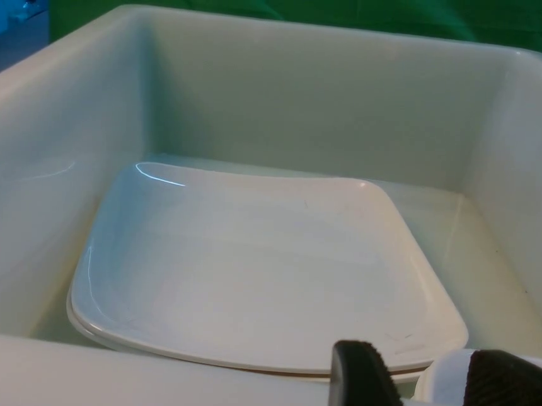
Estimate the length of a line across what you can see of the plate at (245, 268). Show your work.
Actual size ~ 23.7 cm
Opposite edges: (82, 257), (442, 286)
Size in pixels = sqrt((442 - 82)**2 + (286 - 257)**2) = 361 px
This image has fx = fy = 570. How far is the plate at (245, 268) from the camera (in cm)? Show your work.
Distance = focal length * actual size / size in pixels = 570 * 23.7 / 361 = 37.4 cm
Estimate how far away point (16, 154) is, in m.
0.319
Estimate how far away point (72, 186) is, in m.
0.401
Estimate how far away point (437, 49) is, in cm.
52.5
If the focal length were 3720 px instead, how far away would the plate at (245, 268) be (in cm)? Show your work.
Distance = focal length * actual size / size in pixels = 3720 * 23.7 / 361 = 244.2 cm
